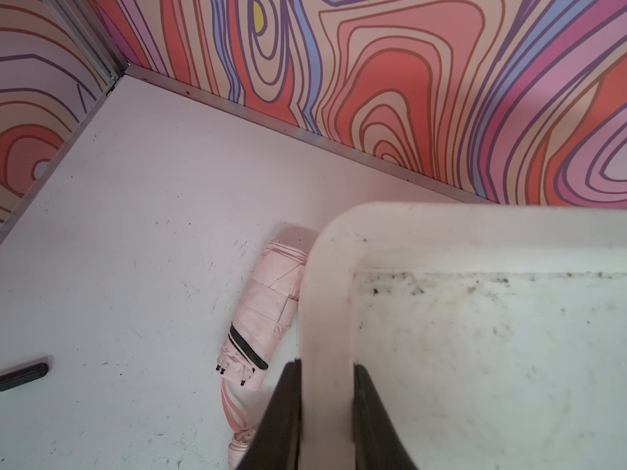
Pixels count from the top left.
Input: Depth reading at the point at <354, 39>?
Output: approx. 291 mm
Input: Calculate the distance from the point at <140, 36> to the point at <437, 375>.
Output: approx. 534 mm
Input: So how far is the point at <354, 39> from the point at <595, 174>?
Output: approx. 347 mm
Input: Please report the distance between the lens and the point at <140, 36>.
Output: approx. 395 mm
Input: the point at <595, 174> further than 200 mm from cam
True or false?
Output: true
